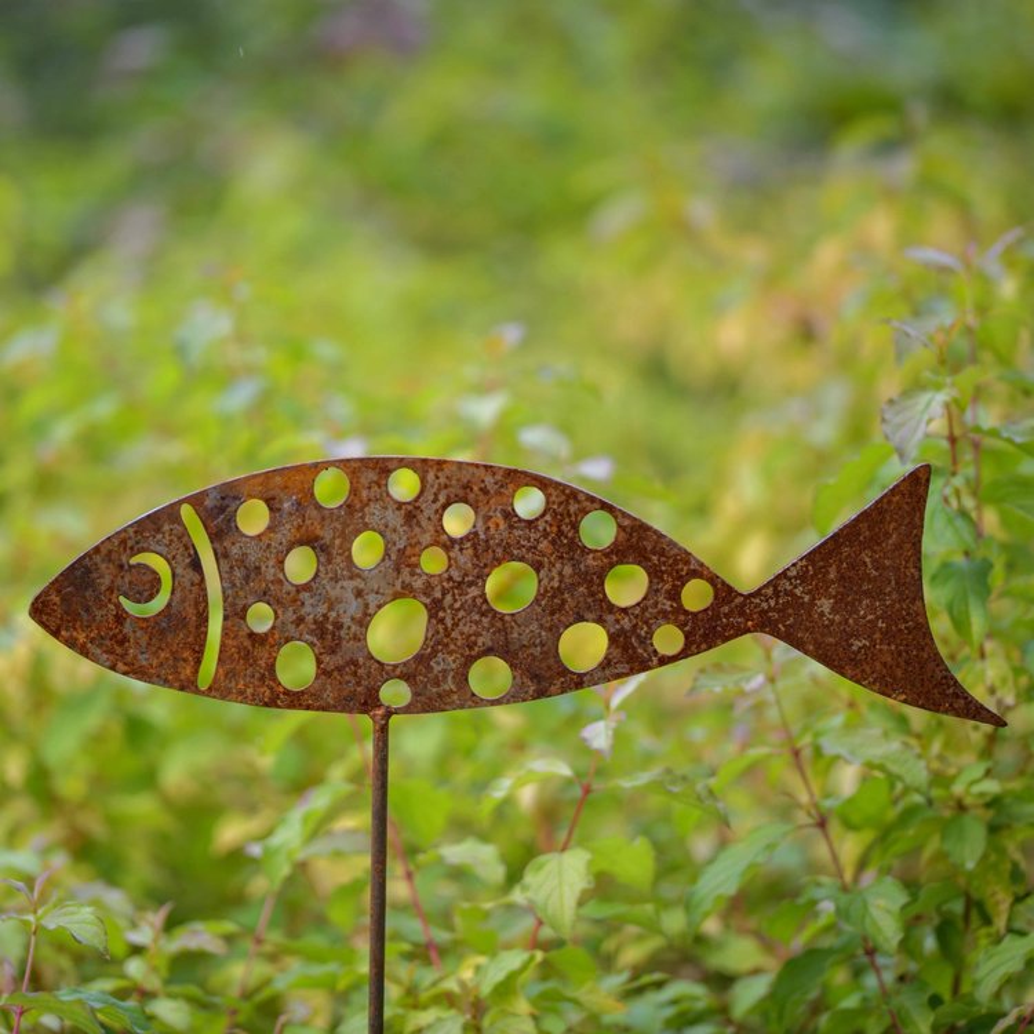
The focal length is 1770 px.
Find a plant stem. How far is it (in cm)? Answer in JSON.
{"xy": [401, 858], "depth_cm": 76.5}
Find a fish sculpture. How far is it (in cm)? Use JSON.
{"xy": [473, 594], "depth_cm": 65.8}
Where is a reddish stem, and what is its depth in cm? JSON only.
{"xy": [568, 836], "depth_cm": 70.9}
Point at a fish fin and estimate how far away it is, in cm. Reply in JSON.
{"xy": [869, 605], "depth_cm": 65.0}
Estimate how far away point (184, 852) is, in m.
1.067
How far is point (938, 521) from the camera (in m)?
0.691
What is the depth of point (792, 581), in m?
0.650
